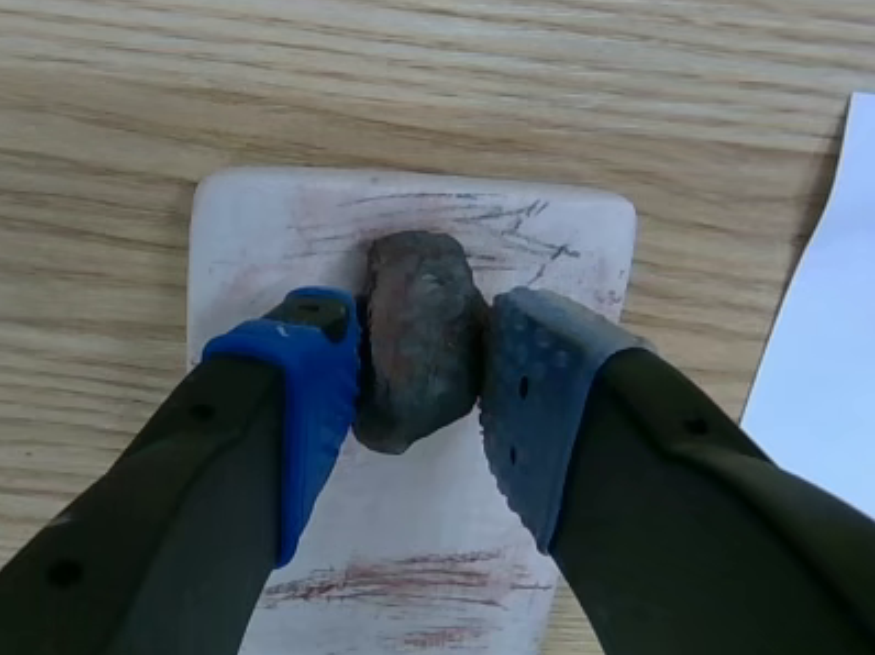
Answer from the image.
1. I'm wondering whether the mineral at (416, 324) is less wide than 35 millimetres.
Yep.
